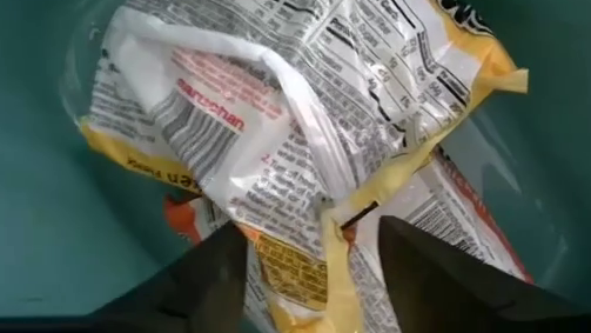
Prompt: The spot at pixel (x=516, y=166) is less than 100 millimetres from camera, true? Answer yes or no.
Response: No

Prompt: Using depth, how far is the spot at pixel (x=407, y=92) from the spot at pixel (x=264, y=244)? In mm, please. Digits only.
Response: 52

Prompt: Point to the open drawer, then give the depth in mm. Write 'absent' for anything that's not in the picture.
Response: absent

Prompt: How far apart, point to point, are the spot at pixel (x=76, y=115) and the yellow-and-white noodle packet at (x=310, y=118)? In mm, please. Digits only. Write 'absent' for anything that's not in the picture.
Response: 128

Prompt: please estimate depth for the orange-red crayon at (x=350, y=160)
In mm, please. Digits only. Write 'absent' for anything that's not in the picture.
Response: absent

